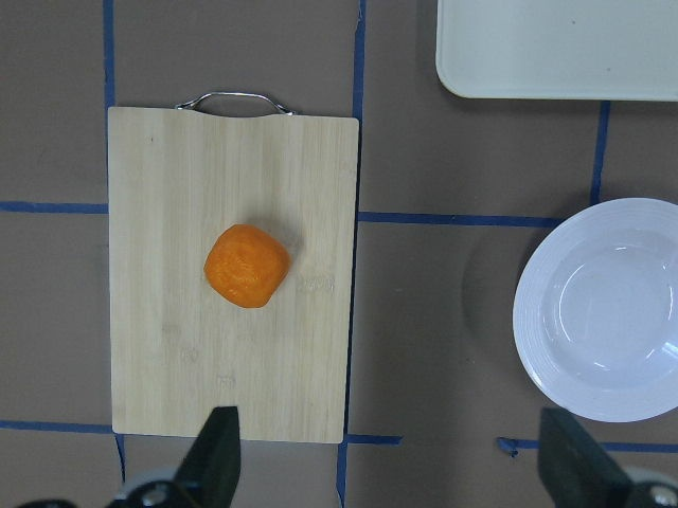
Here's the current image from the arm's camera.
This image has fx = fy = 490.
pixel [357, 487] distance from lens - 0.535m.
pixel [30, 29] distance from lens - 0.469m.
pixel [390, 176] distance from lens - 0.486m.
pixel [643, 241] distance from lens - 0.478m.
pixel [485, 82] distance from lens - 0.470m.
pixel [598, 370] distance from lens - 0.501m.
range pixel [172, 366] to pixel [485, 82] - 0.423m.
